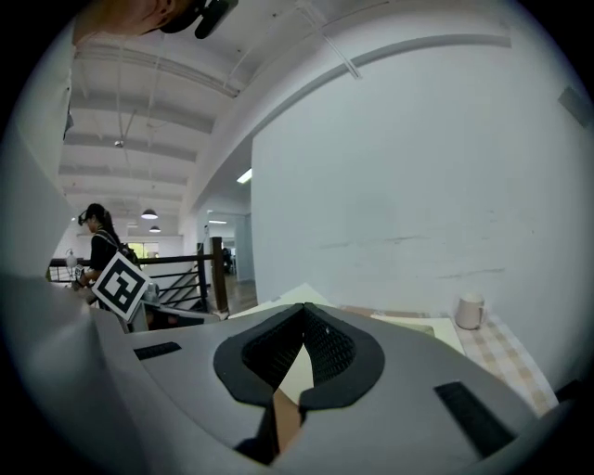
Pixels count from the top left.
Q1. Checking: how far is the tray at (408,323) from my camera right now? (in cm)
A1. Approximately 29.8 cm.

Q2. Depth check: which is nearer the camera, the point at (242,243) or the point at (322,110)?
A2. It looks like the point at (322,110) is nearer.

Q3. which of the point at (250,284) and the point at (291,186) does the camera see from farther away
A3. Farther: the point at (250,284)

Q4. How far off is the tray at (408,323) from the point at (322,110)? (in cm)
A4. roughly 109.4 cm

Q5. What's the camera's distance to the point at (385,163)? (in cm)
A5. It's roughly 49.4 cm from the lens.

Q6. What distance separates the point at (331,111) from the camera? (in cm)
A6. It's roughly 64.4 cm from the lens.

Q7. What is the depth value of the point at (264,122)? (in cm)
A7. Maybe 101.4 cm.

